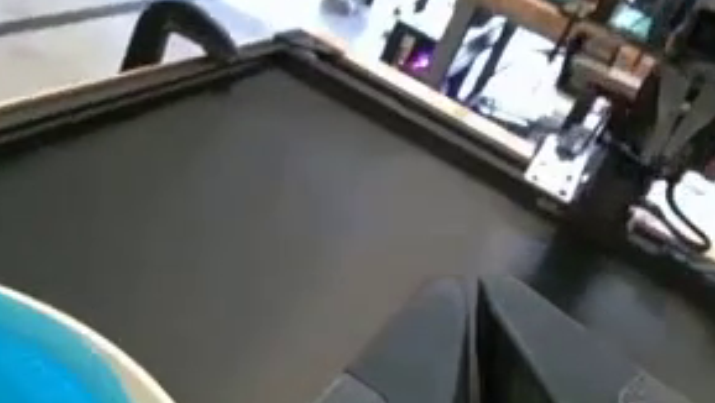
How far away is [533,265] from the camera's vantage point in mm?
677

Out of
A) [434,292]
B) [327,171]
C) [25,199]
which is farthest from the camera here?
[327,171]

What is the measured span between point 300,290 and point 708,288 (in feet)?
1.419

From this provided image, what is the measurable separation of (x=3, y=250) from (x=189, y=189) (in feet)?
0.501

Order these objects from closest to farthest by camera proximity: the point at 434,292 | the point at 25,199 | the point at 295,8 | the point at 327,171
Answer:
the point at 434,292 → the point at 25,199 → the point at 327,171 → the point at 295,8

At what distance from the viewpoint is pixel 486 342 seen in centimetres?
8.9

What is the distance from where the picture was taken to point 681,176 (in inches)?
23.03

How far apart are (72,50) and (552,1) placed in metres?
1.452

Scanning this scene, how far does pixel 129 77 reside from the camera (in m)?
0.637

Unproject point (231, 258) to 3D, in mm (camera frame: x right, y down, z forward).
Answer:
(-81, 36, 523)

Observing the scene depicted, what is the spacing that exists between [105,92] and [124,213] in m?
0.128

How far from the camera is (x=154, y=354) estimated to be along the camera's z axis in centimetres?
42.2

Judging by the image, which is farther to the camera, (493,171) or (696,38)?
(493,171)

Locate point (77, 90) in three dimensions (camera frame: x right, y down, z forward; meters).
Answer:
(-0.198, -0.080, 0.577)

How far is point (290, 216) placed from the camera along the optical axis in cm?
59.8

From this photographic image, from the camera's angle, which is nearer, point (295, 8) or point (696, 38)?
point (696, 38)

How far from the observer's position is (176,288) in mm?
478

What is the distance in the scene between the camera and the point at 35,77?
7.383ft

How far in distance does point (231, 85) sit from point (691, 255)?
46.9 cm

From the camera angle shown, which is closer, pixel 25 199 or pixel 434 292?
pixel 434 292

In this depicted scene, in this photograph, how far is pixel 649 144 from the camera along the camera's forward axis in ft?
1.877

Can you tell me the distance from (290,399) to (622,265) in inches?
16.83

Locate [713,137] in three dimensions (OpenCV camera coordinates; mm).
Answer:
(258, -47, 564)
